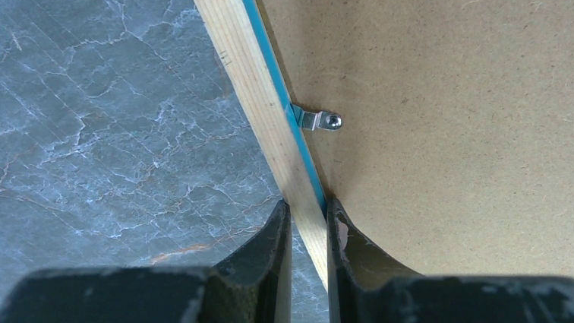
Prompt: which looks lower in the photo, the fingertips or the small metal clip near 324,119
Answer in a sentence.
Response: The fingertips are lower in the photo.

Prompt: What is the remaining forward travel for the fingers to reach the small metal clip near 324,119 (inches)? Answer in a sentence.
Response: Only counting the approach direction, the small metal clip near 324,119 is forward of the fingertip plane by 0.5 in.

